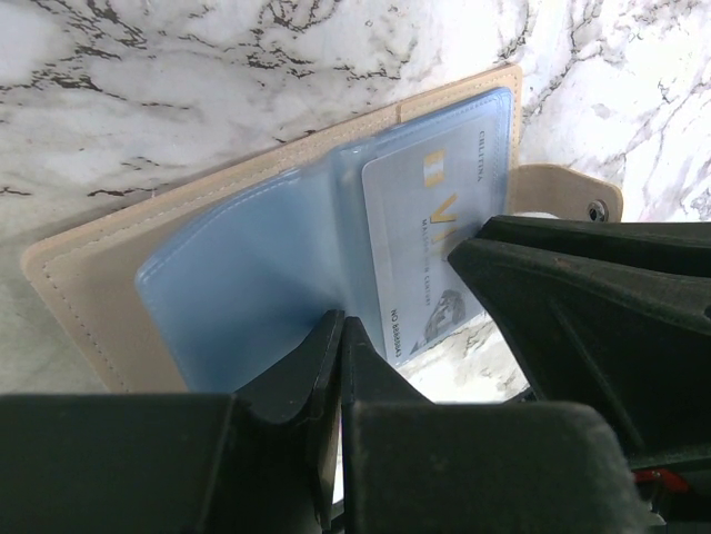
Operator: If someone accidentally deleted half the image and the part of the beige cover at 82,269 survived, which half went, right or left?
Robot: Right.
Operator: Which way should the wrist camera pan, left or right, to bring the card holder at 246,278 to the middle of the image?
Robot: Left.
